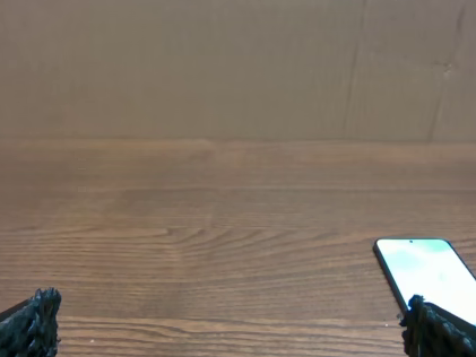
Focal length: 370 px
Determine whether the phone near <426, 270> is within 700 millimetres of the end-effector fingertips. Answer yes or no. Yes.
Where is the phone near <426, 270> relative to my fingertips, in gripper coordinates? 176 millimetres right, then 144 millimetres down, then 196 millimetres forward.
